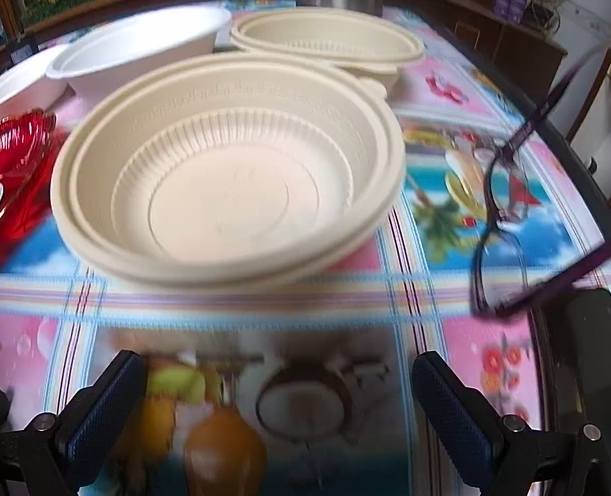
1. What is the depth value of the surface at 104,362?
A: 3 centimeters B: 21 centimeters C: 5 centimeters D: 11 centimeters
D: 11 centimeters
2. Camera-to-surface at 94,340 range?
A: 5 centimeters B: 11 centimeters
B: 11 centimeters
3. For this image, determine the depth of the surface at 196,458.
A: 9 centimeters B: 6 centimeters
A: 9 centimeters
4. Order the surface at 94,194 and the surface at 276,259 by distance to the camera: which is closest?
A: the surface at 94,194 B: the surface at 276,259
B: the surface at 276,259
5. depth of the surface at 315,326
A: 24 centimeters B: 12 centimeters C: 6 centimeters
B: 12 centimeters
